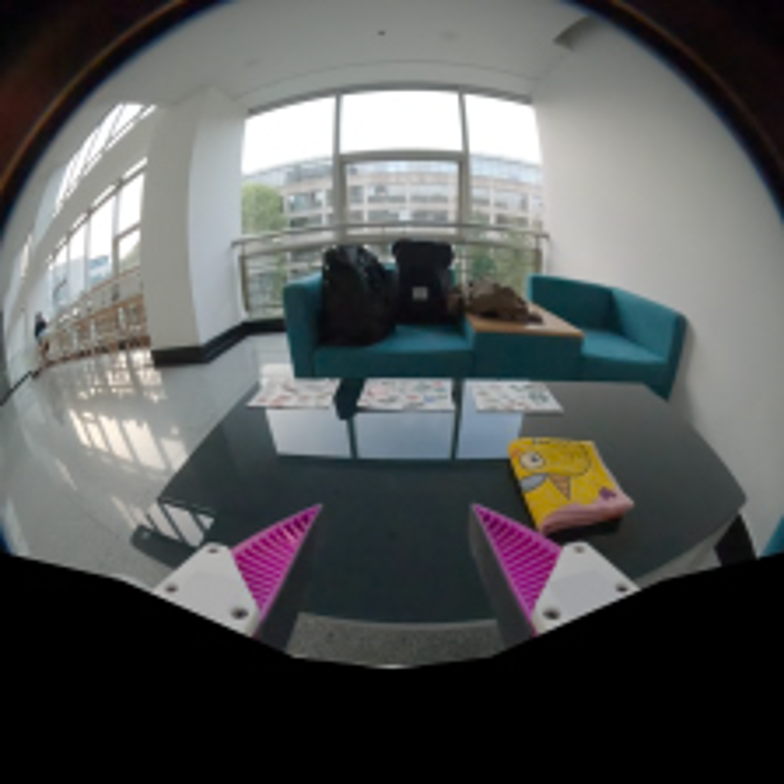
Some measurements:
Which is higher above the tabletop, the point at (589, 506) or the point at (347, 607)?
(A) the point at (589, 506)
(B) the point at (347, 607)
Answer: A
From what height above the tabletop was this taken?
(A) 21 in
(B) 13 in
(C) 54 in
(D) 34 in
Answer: B
